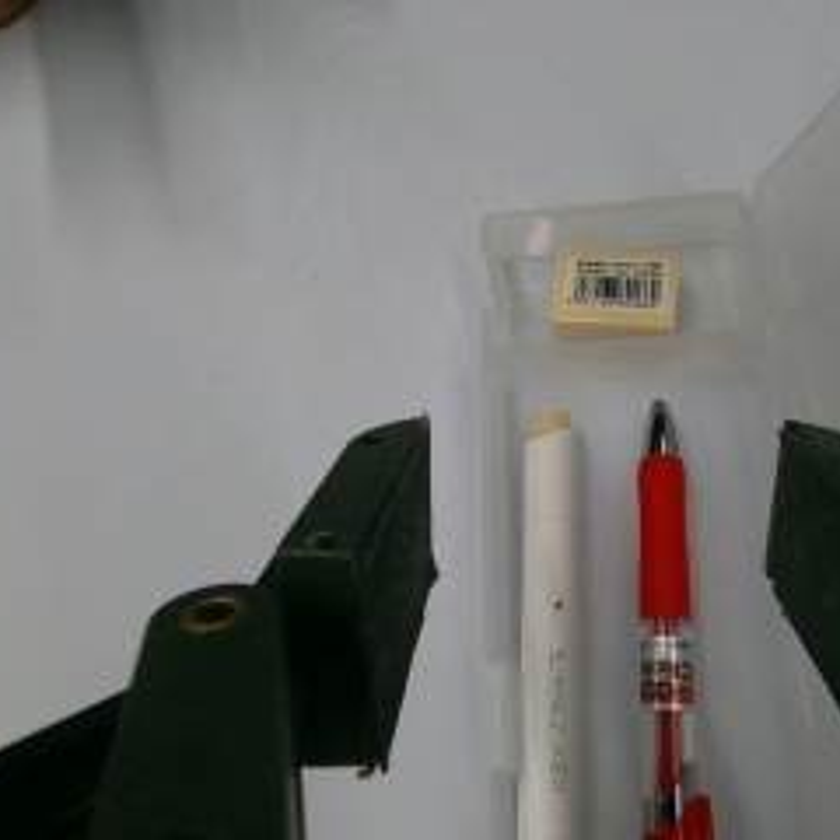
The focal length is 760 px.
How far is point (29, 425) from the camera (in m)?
0.218
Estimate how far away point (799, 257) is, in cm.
19.0
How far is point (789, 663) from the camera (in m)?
0.173
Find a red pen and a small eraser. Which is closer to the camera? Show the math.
Red pen: at (673, 806), depth ≈ 15.5 cm
Small eraser: at (614, 285), depth ≈ 20.1 cm
Depths: 15.5 < 20.1
Answer: red pen
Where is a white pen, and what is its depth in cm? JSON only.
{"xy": [551, 778], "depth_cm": 15.6}
